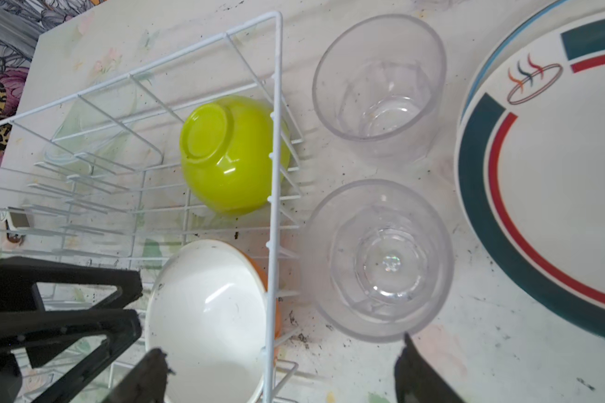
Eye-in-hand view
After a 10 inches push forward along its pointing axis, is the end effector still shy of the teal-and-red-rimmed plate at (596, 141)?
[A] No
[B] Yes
[A] No

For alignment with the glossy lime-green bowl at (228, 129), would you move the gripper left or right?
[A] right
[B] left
[B] left

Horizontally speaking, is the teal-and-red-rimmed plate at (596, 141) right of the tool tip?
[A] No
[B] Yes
[B] Yes

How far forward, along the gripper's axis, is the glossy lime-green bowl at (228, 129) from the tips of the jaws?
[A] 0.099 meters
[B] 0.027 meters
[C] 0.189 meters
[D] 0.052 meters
[C] 0.189 meters

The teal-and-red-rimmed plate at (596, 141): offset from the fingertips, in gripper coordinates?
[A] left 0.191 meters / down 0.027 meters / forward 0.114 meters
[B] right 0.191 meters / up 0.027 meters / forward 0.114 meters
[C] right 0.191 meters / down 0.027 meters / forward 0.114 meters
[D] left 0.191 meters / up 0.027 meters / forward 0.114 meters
[B] right 0.191 meters / up 0.027 meters / forward 0.114 meters

